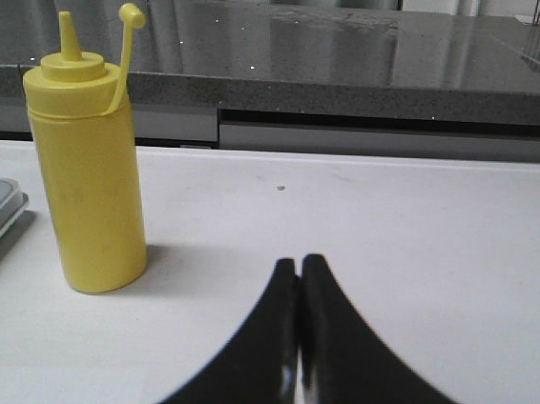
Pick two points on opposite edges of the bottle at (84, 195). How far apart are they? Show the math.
True size ≈ 17.6 cm
Edge pixels: (83, 52), (85, 292)
Size in pixels = √((85 - 83)² + (292 - 52)²) = 240 px
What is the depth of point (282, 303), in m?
0.089
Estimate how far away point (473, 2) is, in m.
1.071
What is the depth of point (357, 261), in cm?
41.2
